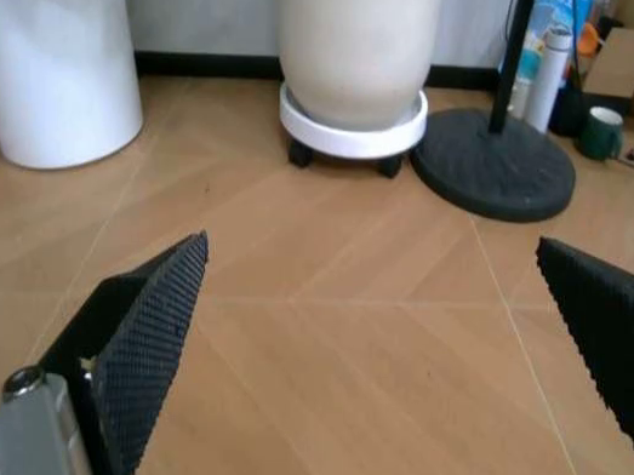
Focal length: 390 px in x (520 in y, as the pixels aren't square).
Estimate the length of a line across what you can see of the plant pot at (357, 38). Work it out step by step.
Real size: about 35.4 cm
Opposite edges: (280, 38), (434, 38)
Size in the image = 434 - 280 = 154 px
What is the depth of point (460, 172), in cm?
95.2
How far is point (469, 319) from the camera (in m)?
0.717
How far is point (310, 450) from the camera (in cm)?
55.0
